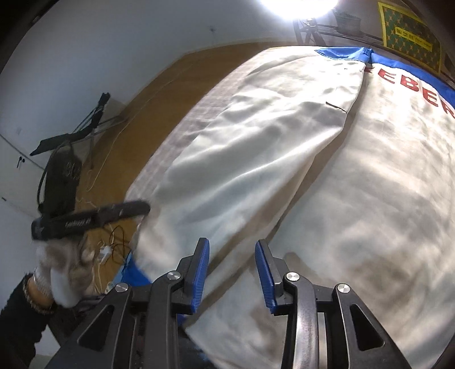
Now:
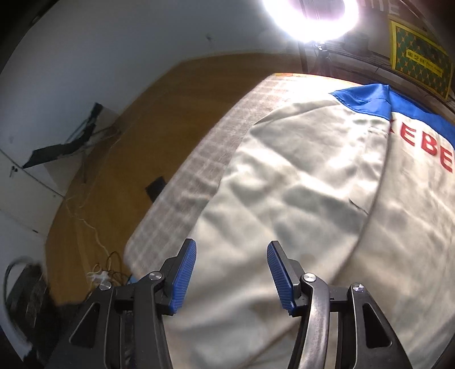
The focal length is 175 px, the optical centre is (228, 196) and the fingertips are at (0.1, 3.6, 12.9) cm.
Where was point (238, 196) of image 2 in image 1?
[230, 119]
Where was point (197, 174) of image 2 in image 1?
[198, 118]
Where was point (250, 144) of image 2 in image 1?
[243, 89]
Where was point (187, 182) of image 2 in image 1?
[188, 126]
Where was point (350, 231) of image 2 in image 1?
[331, 124]
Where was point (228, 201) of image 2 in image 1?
[222, 123]
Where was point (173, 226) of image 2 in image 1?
[174, 159]
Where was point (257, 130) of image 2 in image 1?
[249, 79]
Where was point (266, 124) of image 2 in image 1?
[257, 74]
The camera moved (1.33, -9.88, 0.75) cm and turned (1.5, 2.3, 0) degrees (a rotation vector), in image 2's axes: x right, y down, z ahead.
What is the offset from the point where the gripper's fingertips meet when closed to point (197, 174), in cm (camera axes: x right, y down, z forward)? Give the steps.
Match in image 1: (198, 118)
Lens distortion: too large to triangulate
Depth by eye: about 33.4 cm
Right of the camera = (x - centre x) * depth / focal length = (197 - 228) * 33.4 / 175 = -5.9 cm
Down from the camera = (y - centre y) * depth / focal length = (174 - 196) * 33.4 / 175 = -4.2 cm
From the fingertips = (right, down, depth) - fingertips = (-5.9, -4.2, 33.4) - (0.1, 3.6, 12.9) = (-6.0, -7.8, 20.5) cm
Between the fingers? no
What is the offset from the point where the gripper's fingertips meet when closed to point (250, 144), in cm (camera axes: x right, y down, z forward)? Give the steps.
Match in image 1: (243, 89)
Lens distortion: too large to triangulate
Depth by eye: about 28.6 cm
Right of the camera: about 3.7 cm
Down from the camera: about -8.9 cm
From the fingertips = (right, down, depth) - fingertips = (3.7, -8.9, 28.6) - (0.1, 3.6, 12.9) = (3.6, -12.5, 15.7) cm
Between the fingers? no
